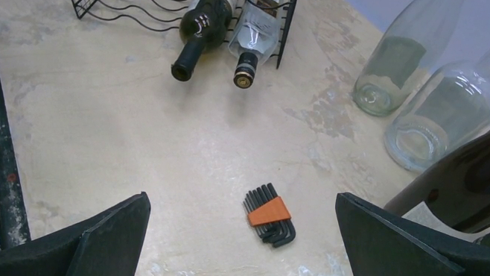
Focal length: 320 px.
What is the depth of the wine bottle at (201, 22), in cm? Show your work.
True span ≈ 7.1 cm
Opposite edges: (183, 16), (226, 32)
Span in pixels = √((226 - 183)² + (32 - 16)²) = 46 px
Depth = focal length · true span / span in pixels = 320 · 7.1 / 46 = 49.4 cm
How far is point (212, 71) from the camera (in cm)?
54.4
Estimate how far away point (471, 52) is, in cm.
58.1
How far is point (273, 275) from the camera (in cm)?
35.9
